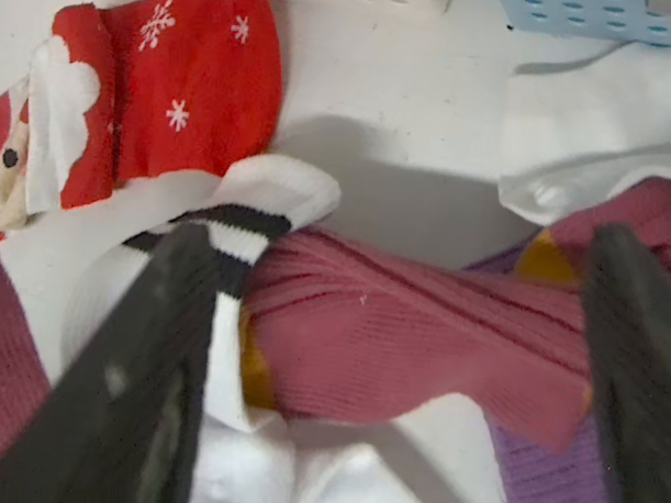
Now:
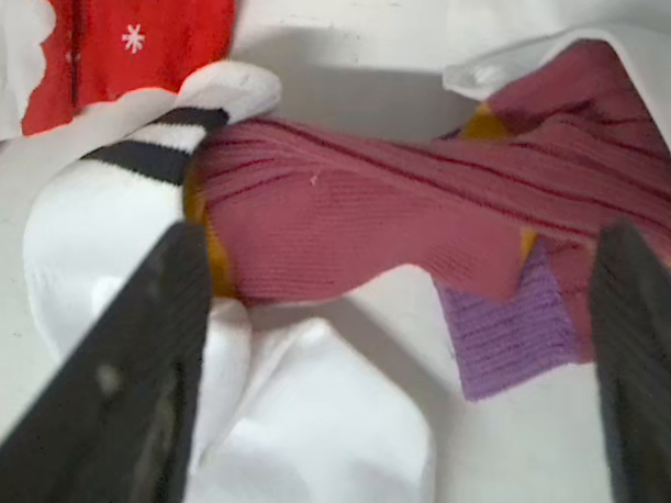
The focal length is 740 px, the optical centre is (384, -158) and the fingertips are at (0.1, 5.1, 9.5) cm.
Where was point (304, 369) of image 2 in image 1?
[348, 497]
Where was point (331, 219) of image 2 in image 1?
[380, 342]
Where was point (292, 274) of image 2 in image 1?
[336, 391]
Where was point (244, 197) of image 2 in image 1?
[290, 310]
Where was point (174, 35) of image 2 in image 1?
[218, 115]
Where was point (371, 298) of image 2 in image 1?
[419, 427]
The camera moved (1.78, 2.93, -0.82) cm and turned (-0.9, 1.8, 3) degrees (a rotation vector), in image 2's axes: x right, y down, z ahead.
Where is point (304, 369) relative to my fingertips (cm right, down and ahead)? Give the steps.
In image 1: (348, 497)
Lens distortion: small
Without the rotation = (348, 497) rotated by (0.9, -1.8, -3) degrees = (359, 479)
Disparity in y = 479 - 369 = 110 px
Pixels from centre = 479 - (-158) = 637 px
Depth = (focal length * move down - pixels from centre * move ahead) / disparity = (740 * 2.93 - 637 * (-0.82)) / 110 = (2168.2 - (-522.34)) / 110 = 2690.54 / 110 = 24.5 cm
Right of the camera ≈ -2.7 cm
Down from the camera ≈ 16.3 cm
From the fingertips = (right, down, depth) - fingertips = (-2.7, 16.3, 24.5) - (0.1, 5.1, 9.5) = (-2.8, 11.2, 15.0) cm
Between the fingers? no
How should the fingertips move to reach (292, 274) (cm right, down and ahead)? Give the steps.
In image 1: (336, 391)
Lens distortion: small
Without the rotation = (336, 391) rotated by (0.9, -1.8, -3) degrees = (342, 377)
Disparity in y = 377 - 274 = 103 px
Pixels from centre = 377 - (-158) = 535 px
Depth = (focal length * move down - pixels from centre * move ahead) / disparity = (740 * 2.93 - 535 * (-0.82)) / 103 = (2168.2 - (-438.7)) / 103 = 2606.9 / 103 = 25.3 cm
Right of the camera ≈ -3.2 cm
Down from the camera ≈ 13.8 cm
From the fingertips = (right, down, depth) - fingertips = (-3.2, 13.8, 25.3) - (0.1, 5.1, 9.5) = (-3.3, 8.7, 15.8) cm
Between the fingers? no
